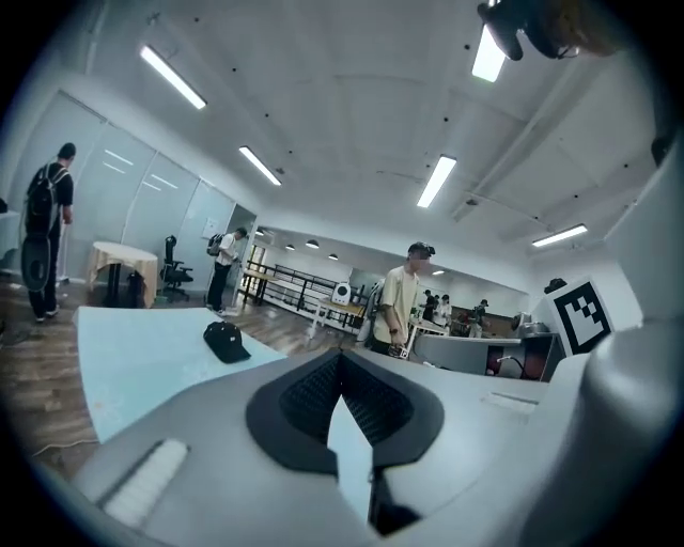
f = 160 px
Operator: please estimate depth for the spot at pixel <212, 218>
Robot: about 2.96 metres
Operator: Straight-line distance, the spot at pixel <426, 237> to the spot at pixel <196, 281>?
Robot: about 5.53 metres
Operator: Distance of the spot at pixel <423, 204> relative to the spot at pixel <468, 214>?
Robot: about 1.80 metres
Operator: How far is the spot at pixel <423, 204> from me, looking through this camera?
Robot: about 2.41 metres
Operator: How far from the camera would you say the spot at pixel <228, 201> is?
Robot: about 3.23 metres
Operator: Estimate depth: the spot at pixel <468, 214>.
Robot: about 3.13 metres
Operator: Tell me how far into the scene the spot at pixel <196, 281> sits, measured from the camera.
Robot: about 2.93 metres
